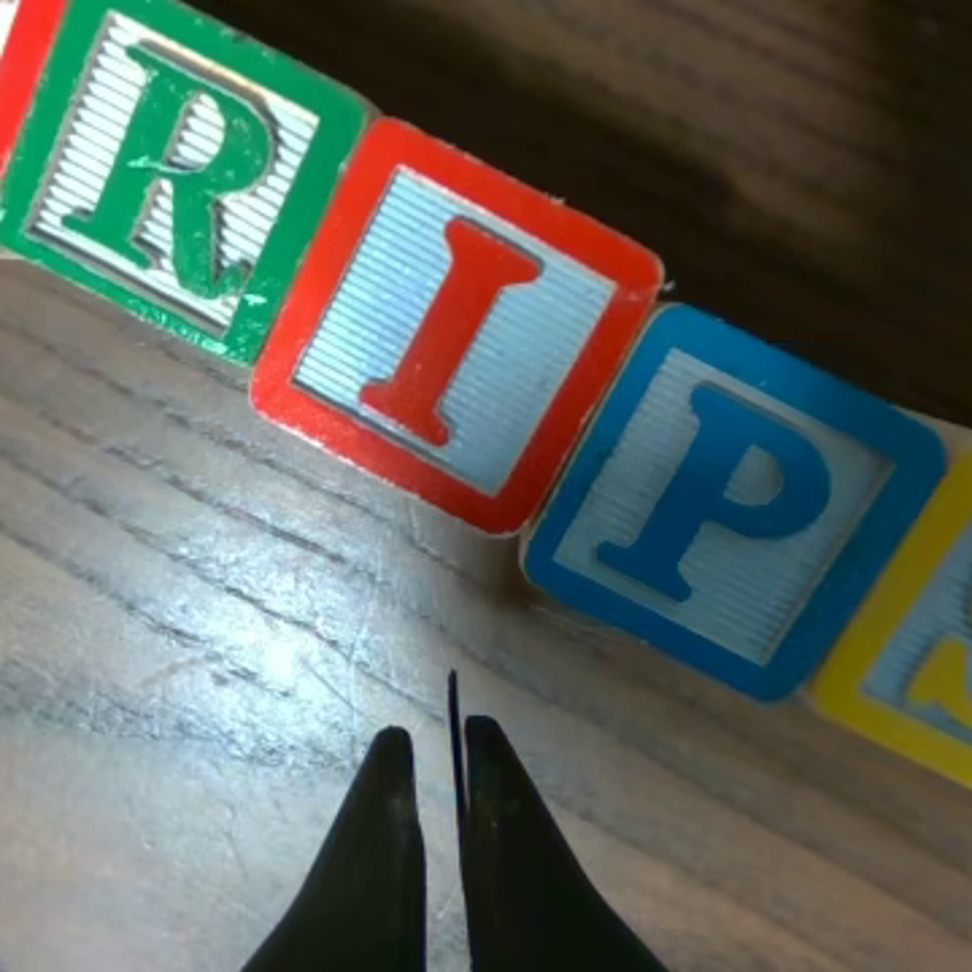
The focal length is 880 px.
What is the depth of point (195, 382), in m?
0.12
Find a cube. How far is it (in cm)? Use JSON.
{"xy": [749, 484], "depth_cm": 8.0}
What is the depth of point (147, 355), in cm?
11.7
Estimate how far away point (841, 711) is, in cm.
8.3
